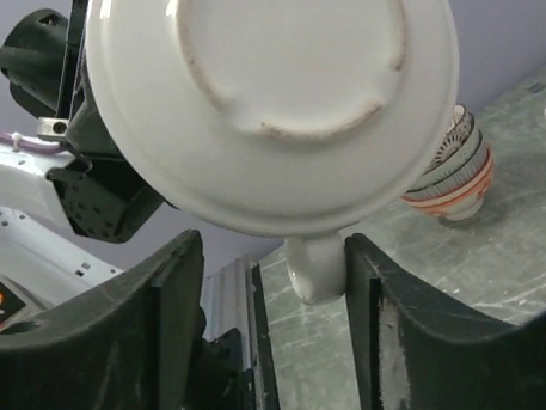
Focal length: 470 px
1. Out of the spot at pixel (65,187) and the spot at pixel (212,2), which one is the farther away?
The spot at pixel (65,187)
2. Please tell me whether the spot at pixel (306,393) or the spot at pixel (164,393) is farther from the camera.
The spot at pixel (306,393)
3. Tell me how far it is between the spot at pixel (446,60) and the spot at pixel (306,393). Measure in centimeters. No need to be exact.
41 centimeters
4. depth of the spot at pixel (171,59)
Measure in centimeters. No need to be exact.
11 centimeters
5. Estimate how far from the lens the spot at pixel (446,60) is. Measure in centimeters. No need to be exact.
13 centimeters
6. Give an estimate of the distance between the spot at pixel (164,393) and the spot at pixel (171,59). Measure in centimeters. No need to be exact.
8 centimeters
